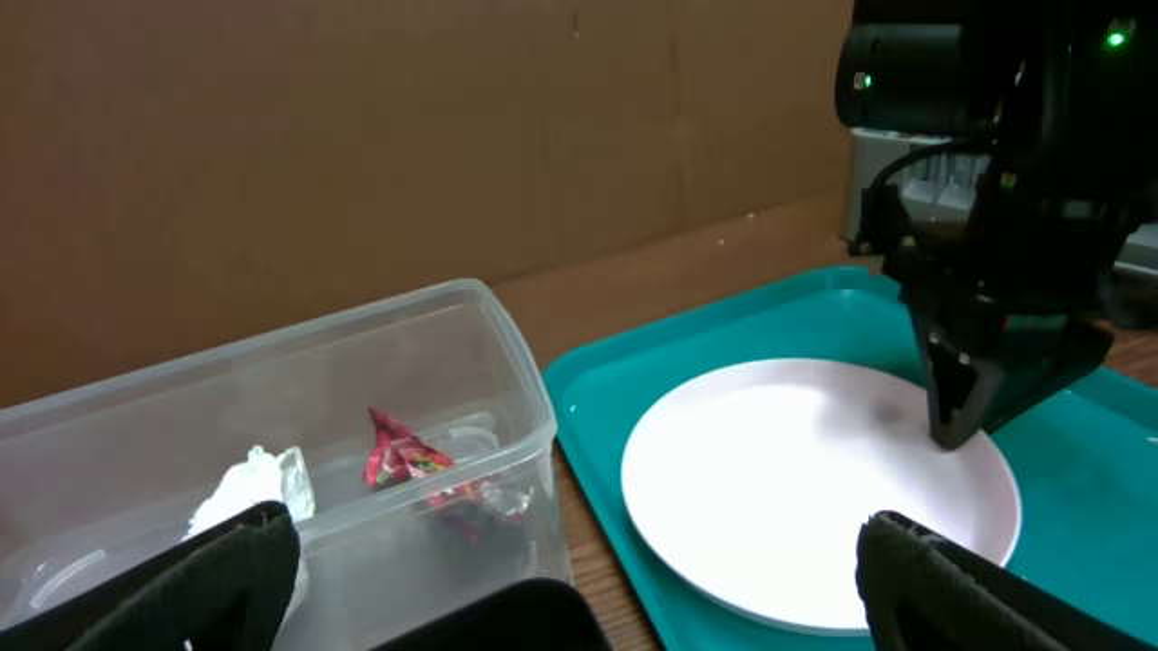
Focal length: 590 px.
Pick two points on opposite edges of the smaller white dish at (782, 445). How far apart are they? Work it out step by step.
Actual size ≈ 18.3 cm
Opposite edges: (625, 497), (1019, 497)
Size in the image = 1019 − 625 = 394 px
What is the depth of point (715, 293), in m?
0.529
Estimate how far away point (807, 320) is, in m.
0.454
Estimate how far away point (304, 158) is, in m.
0.522
